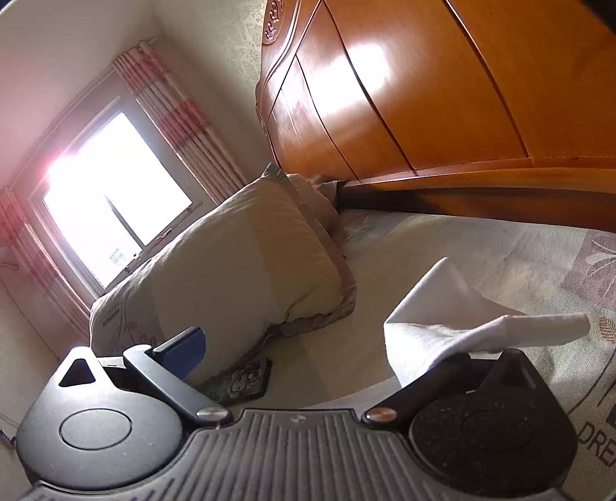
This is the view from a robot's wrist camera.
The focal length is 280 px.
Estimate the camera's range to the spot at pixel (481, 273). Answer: The depth of the spot at pixel (481, 273) is 27.9 centimeters.
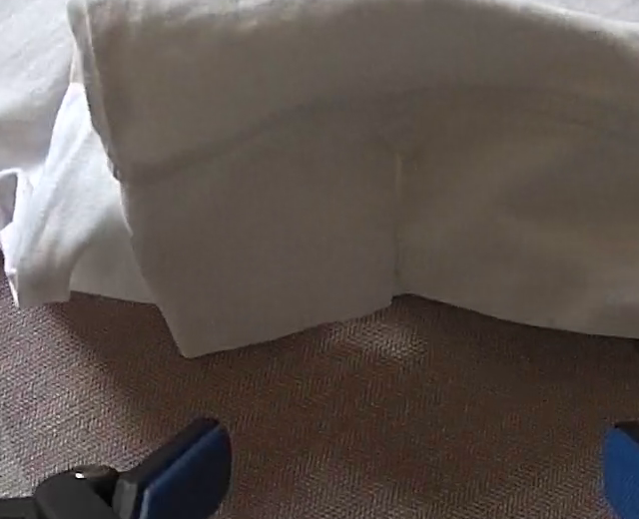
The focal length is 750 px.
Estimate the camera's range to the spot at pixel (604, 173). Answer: The depth of the spot at pixel (604, 173) is 16.8 centimeters.
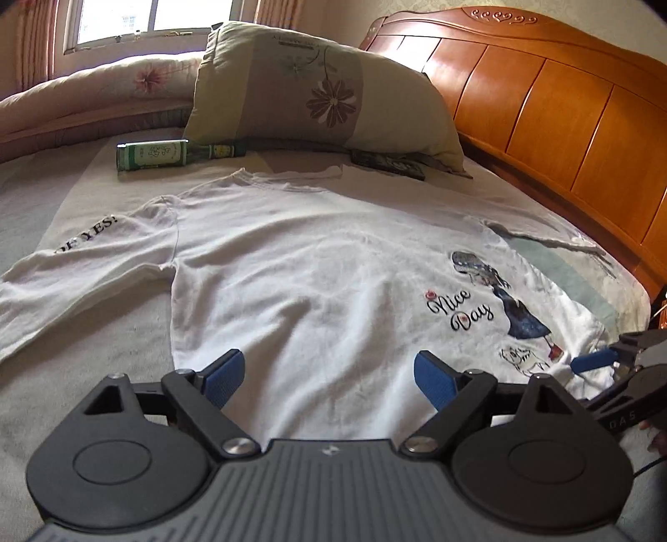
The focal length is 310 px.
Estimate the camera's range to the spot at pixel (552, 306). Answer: The depth of the spot at pixel (552, 306) is 33.2 centimeters.
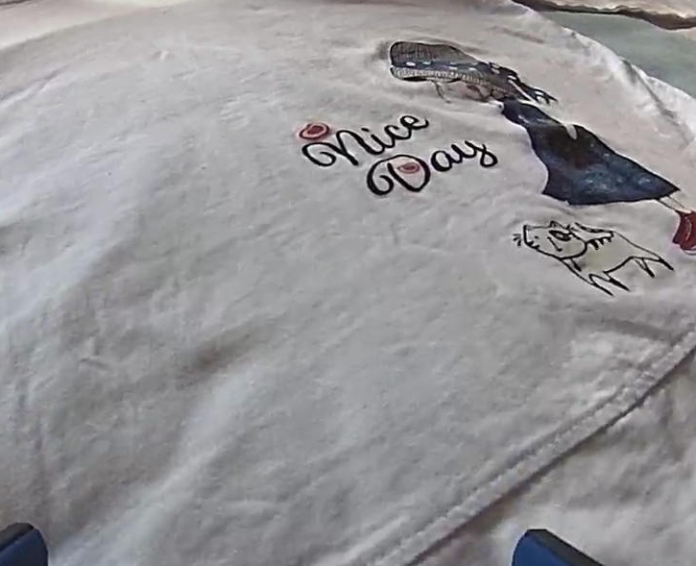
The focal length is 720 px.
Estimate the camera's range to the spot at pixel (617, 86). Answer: The depth of the spot at pixel (617, 86) is 37.3 centimeters.
